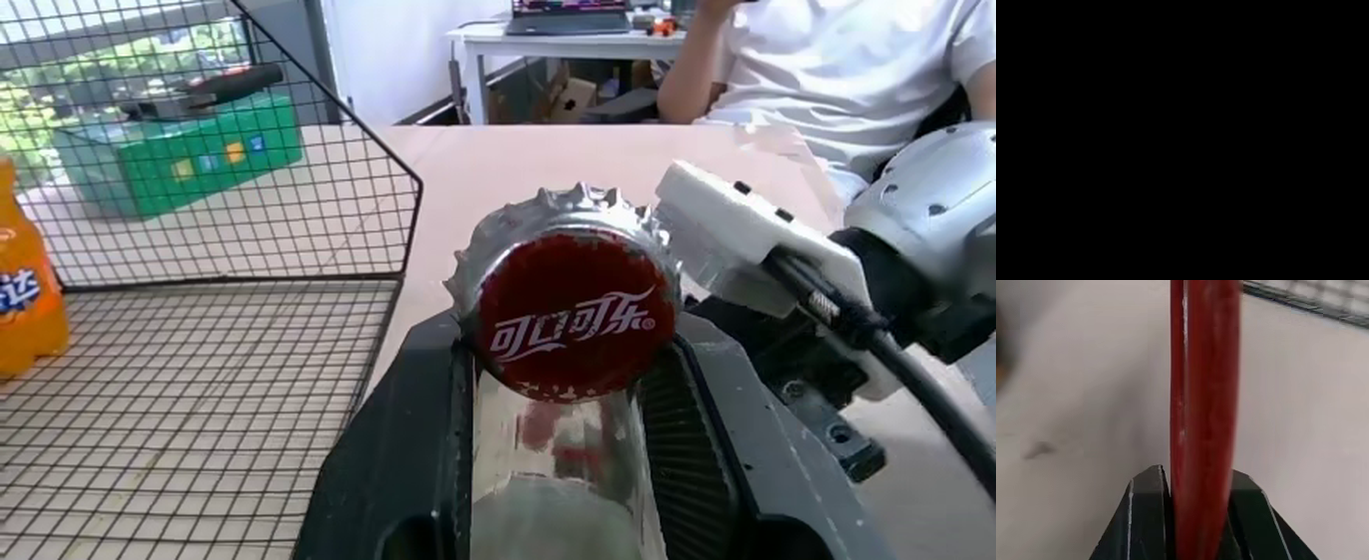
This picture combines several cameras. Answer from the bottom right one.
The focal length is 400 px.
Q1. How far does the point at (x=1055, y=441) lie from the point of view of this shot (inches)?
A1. 5.2 inches, roughly.

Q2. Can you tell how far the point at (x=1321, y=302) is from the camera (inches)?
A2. Maybe 7.9 inches.

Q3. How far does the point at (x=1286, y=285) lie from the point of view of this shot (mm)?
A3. About 203 millimeters.

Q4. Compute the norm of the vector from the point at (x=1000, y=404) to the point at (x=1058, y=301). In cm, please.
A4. I'd say 5.7 centimeters.

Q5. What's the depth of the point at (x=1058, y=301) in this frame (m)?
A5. I'd say 0.170 meters.

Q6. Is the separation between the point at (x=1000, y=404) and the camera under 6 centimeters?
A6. no

